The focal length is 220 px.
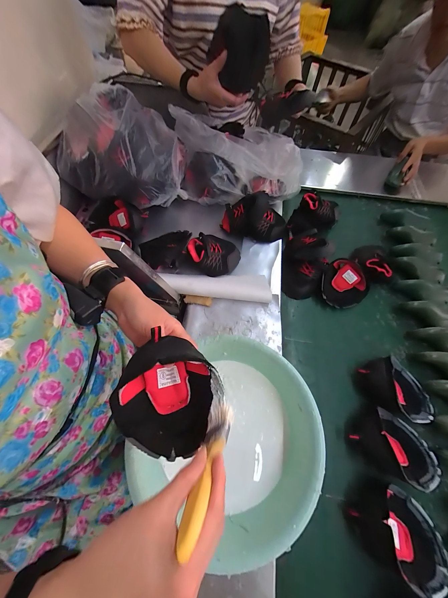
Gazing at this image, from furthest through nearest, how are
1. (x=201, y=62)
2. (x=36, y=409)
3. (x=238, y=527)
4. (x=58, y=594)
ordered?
(x=201, y=62) > (x=238, y=527) > (x=36, y=409) > (x=58, y=594)

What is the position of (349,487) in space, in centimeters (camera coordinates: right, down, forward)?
(24.8, 37.2, 43.3)

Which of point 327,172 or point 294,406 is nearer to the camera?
point 294,406

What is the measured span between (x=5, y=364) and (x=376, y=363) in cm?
63.2

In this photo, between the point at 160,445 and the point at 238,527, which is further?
the point at 238,527

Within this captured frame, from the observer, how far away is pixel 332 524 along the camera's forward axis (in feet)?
1.383

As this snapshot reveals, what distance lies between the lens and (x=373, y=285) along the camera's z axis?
651mm

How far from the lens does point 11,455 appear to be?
0.214 metres

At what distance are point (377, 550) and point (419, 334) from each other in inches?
17.76

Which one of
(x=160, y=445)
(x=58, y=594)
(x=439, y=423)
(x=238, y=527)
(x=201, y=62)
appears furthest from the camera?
(x=201, y=62)

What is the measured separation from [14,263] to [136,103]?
2.019ft

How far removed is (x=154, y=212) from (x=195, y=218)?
0.454ft

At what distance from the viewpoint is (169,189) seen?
0.583 metres

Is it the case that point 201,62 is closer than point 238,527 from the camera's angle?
No

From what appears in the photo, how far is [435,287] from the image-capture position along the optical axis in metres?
0.586

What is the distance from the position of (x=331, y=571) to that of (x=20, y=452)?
1.807 ft

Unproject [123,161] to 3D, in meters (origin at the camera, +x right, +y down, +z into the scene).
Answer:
(-0.246, -0.336, 0.535)

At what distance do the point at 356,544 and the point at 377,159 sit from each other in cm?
114.8

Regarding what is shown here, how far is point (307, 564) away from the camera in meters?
0.406

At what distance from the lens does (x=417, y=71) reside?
0.723 meters

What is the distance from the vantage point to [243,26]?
47.6cm

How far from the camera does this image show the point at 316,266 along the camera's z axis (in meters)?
0.605

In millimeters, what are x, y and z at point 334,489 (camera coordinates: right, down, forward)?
(219, 376, 433)
